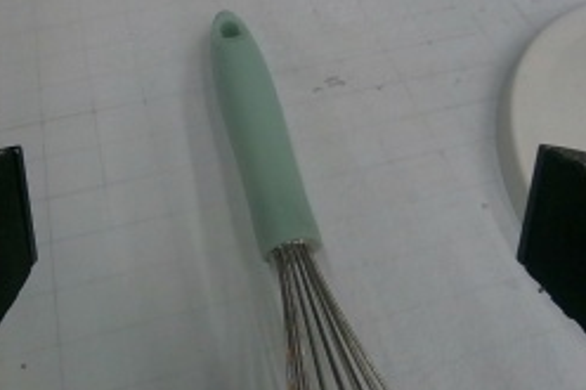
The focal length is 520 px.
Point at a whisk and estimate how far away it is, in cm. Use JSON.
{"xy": [336, 386], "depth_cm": 17.0}
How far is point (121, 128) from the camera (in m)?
0.228
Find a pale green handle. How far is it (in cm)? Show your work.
Location: (246, 91)
Opposite edges: (231, 138), (283, 123)
Size in the image = √((283 − 231)² + (138 − 123)²) = 54 px
Actual size ≈ 2.1 cm
Depth = focal length × actual size / size in the image = 520 × 2.1 / 54 = 20.2 cm
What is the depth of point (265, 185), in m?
0.184
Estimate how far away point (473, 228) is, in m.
0.200
